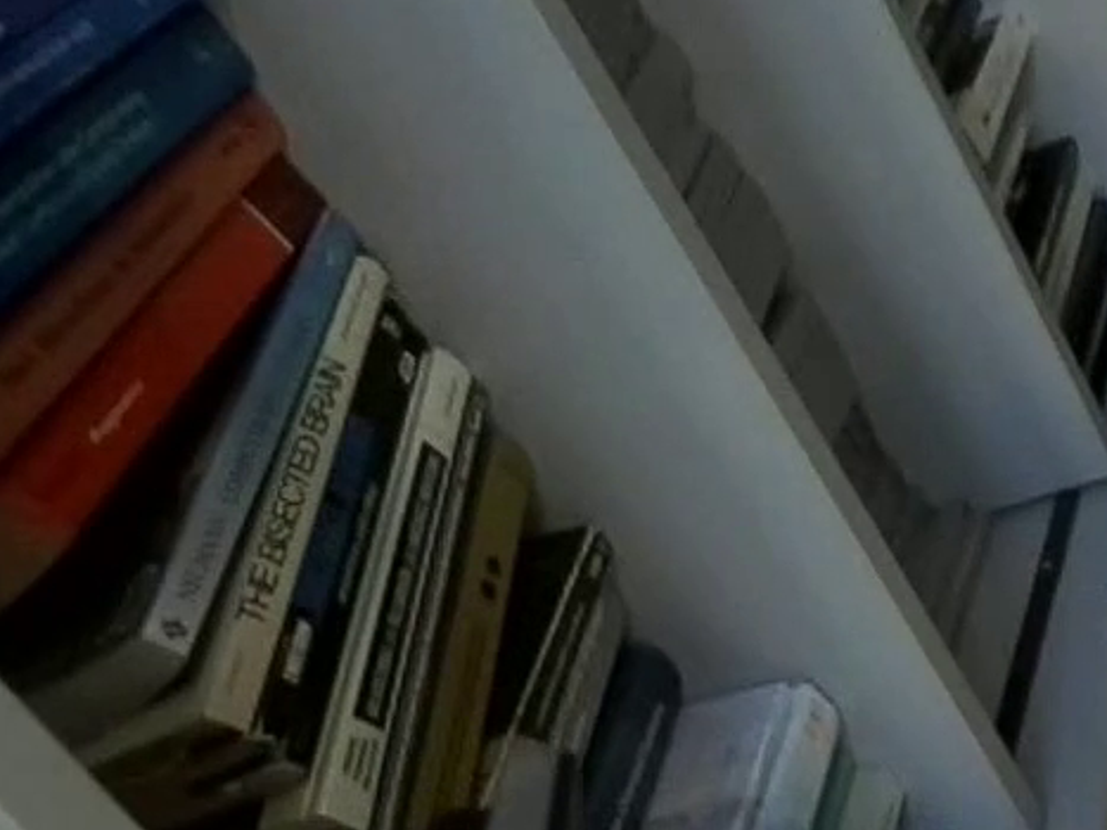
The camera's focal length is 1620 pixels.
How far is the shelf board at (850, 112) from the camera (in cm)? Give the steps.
Real size ~ 12.8 cm
Endpoints: (747, 165), (929, 73)
Size in pixels = sqrt((929 - 747)**2 + (165 - 73)**2) = 204 px
Distance = focal length * real size / size in pixels = 1620 * 12.8 / 204 = 101.6 cm
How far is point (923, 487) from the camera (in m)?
1.151
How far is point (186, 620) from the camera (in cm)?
59.8
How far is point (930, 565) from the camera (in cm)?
110.5
